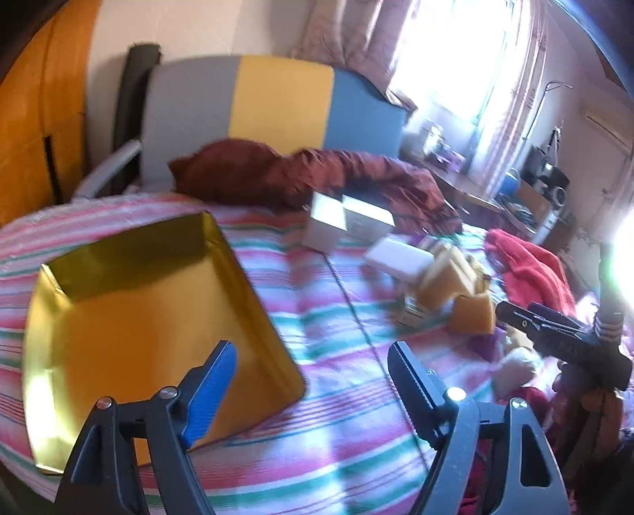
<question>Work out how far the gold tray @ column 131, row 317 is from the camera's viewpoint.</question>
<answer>Around 0.227 metres.</answer>
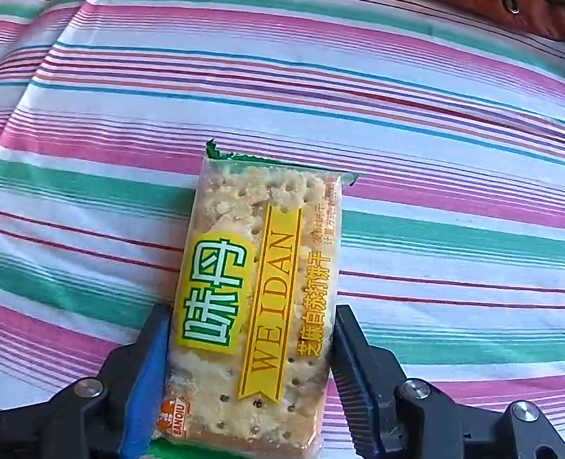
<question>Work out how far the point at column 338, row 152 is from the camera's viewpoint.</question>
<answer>Around 0.157 metres.</answer>
